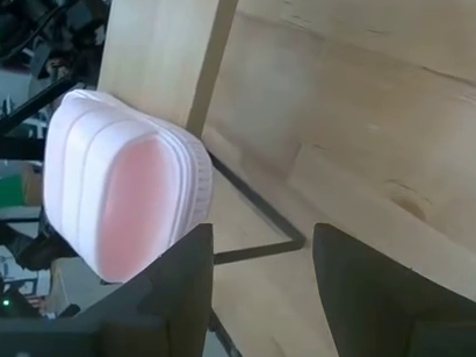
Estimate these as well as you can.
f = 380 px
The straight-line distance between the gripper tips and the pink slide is 105 millimeters.
